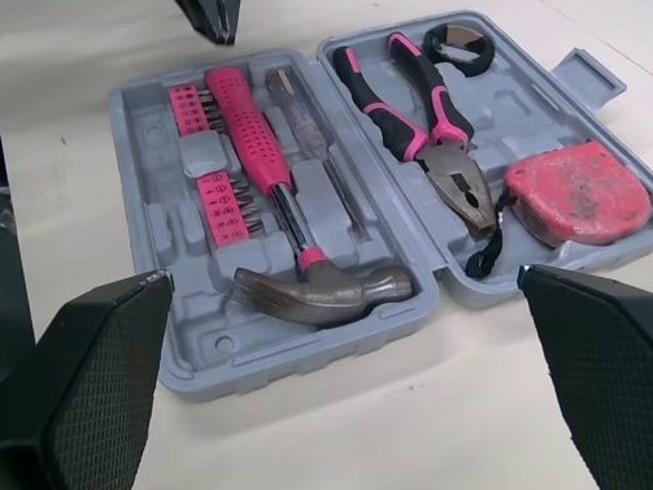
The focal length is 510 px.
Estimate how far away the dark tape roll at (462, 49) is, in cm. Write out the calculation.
Real span ≈ 4.5 cm
Edge pixels: (426, 34), (490, 61)
Apparent span = √((490 - 426)² + (61 - 34)²) = 69 px
Depth = focal length · real span / apparent span = 510 · 4.5 / 69 = 33.3 cm
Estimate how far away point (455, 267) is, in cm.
22.2
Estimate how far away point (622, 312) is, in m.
0.071
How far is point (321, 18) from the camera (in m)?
0.385
